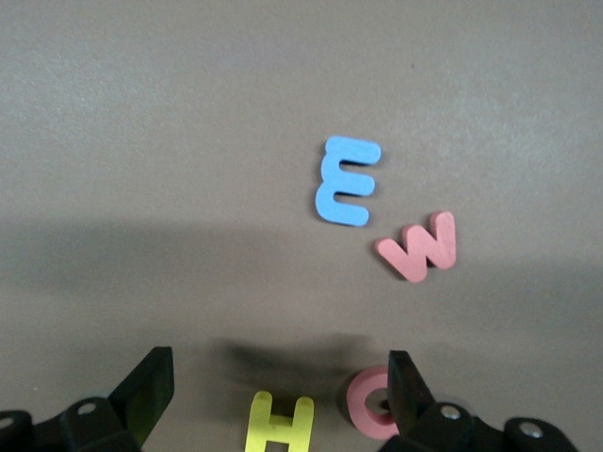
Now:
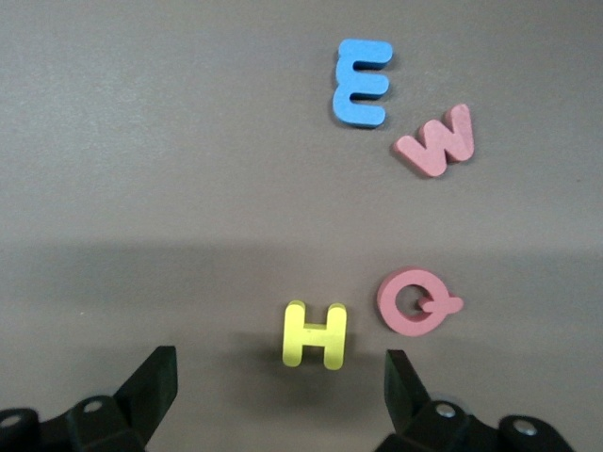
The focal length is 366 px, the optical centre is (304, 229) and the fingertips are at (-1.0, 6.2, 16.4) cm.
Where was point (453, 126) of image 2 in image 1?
[437, 234]
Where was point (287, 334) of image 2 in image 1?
[251, 428]
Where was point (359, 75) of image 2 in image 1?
[344, 174]
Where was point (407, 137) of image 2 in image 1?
[389, 241]
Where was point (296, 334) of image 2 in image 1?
[260, 430]
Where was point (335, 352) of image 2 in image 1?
[300, 450]
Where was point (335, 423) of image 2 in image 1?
out of view
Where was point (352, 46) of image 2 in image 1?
[340, 144]
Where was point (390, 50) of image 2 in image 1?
[379, 152]
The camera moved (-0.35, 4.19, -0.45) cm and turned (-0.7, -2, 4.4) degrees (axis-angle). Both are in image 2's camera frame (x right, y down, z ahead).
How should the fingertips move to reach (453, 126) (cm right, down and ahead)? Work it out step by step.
Same point in image 1: (437, 234)
Lens distortion: small
Corrected for the turn = (437, 234) rotated by (0.7, 2, -4.4) degrees = (451, 219)
Parallax in y = 219 - 126 = 93 px
Pixels from centre = 219 - 229 = -10 px
Depth = (focal length * move down - pixels from centre * move ahead) / parallax = (366 * 4.19 - (-10) * (-0.45)) / 93 = (1533.54 - 4.5) / 93 = 1529.04 / 93 = 16.4 cm
Right of the camera = (x - centre x) * depth / focal length = (453 - 304) * 16.4 / 366 = 6.7 cm
Down from the camera = (y - centre y) * depth / focal length = (126 - 229) * 16.4 / 366 = -4.6 cm
From the fingertips = (right, down, depth) - fingertips = (6.7, -4.6, 16.4) - (-1.0, 6.2, 16.4) = (7.7, -10.8, 0.0) cm
Between the fingers? no
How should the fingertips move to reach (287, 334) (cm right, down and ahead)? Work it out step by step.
Same point in image 1: (251, 428)
Lens distortion: small
Corrected for the turn = (251, 428) rotated by (0.7, 2, -4.4) degrees = (279, 424)
Parallax in y = 424 - 334 = 90 px
Pixels from centre = 424 - 229 = 195 px
Depth = (focal length * move down - pixels from centre * move ahead) / parallax = (366 * 4.19 - 195 * (-0.45)) / 90 = (1533.54 - (-87.75)) / 90 = 1621.29 / 90 = 18.0 cm
Right of the camera = (x - centre x) * depth / focal length = (287 - 304) * 18.0 / 366 = -0.8 cm
Down from the camera = (y - centre y) * depth / focal length = (334 - 229) * 18.0 / 366 = 5.2 cm
From the fingertips = (right, down, depth) - fingertips = (-0.8, 5.2, 18.0) - (-1.0, 6.2, 16.4) = (0.2, -1.0, 1.6) cm
Between the fingers? no
